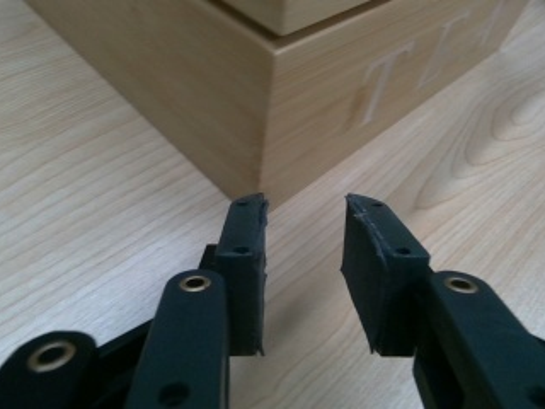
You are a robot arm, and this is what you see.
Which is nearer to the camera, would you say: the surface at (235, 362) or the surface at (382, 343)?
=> The surface at (382, 343).
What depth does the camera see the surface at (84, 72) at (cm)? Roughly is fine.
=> 19 cm.
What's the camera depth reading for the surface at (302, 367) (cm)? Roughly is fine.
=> 12 cm.
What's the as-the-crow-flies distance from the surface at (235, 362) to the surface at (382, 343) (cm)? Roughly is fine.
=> 6 cm.
